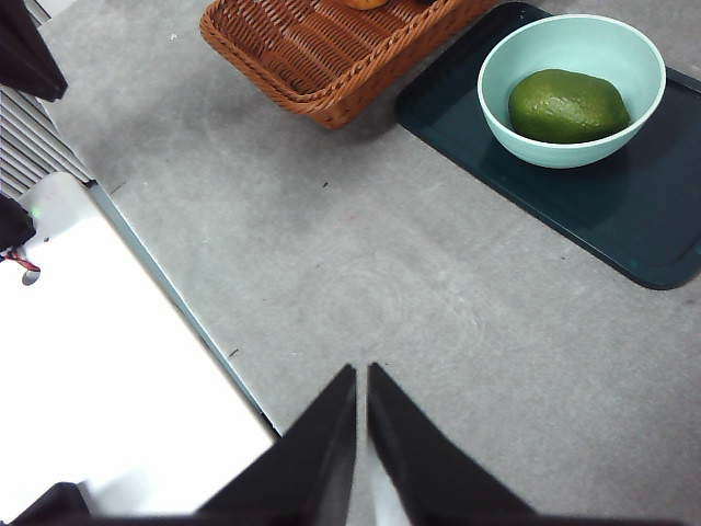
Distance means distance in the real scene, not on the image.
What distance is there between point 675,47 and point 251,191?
0.37 m

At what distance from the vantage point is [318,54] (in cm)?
48.8

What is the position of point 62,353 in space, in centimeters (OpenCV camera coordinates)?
(-24.6, 7.6, 41.2)

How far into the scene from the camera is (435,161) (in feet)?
1.34

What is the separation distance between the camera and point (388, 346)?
34.9 cm

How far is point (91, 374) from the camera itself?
0.40 m

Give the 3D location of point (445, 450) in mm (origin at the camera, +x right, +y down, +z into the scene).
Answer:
(14, 31, 81)

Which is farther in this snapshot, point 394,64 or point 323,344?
point 394,64

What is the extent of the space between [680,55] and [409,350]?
32.2cm

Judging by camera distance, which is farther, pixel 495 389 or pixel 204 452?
pixel 204 452

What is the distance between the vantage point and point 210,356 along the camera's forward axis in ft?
1.24

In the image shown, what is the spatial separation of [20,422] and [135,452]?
4.47 inches

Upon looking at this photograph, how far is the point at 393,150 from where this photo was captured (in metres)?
0.42

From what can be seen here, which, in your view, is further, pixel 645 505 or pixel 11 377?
pixel 11 377

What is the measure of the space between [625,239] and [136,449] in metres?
0.38

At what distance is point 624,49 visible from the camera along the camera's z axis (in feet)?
1.15

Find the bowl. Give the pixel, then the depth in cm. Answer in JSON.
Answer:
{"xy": [515, 57], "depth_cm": 37.3}

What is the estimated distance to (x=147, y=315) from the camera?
0.41 meters
